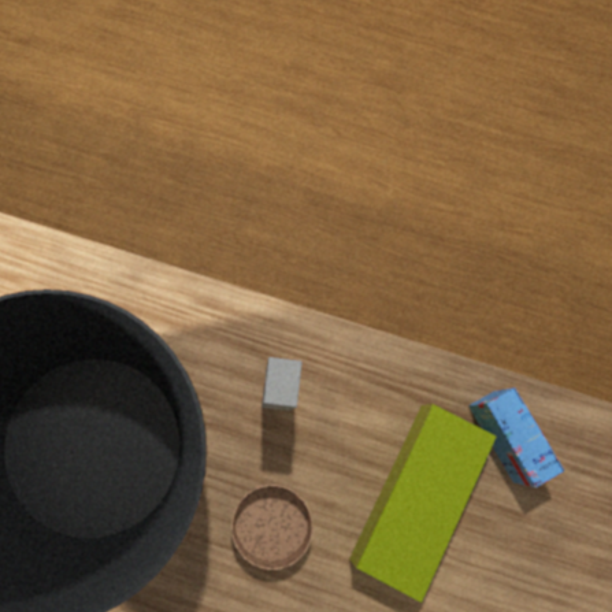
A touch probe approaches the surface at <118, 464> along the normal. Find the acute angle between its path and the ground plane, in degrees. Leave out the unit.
90
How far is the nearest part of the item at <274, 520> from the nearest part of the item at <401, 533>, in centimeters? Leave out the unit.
4.6
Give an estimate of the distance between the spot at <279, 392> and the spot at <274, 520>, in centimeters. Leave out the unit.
18.7
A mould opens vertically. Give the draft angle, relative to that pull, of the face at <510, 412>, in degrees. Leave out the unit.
90
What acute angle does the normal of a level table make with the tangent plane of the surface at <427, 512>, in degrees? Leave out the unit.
90
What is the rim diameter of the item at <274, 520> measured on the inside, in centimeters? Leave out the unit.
7.7
